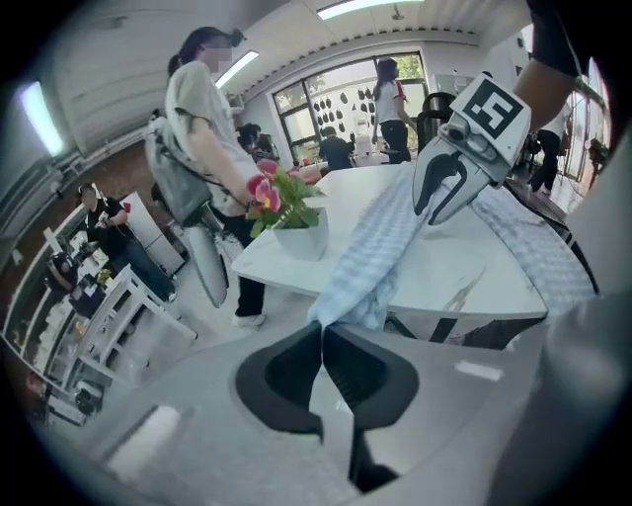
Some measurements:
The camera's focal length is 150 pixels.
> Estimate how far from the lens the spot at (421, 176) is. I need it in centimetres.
17.5
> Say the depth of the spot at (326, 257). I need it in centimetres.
24.4
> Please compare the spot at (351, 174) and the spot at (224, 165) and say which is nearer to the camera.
spot at (224, 165)
